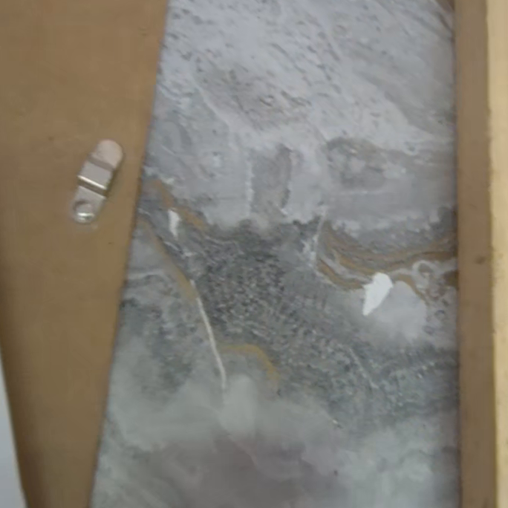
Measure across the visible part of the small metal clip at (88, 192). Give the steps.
Real span ≈ 2.3 cm
Endpoints: (77, 221), (110, 140)
Span in pixels = sqrt((110 - 77)^2 + (221 - 140)^2) = 87 px
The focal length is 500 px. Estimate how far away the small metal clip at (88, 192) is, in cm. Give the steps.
Distance from the camera = focal length * real span / span in pixels = 500 * 2.3 / 87 = 13.2 cm
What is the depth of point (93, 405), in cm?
13.4
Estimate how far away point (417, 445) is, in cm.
14.4
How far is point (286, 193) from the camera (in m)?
0.15
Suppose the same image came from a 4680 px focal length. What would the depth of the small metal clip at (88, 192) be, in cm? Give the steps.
Distance from the camera = focal length * real span / span in pixels = 4680 * 2.3 / 87 = 123.7 cm
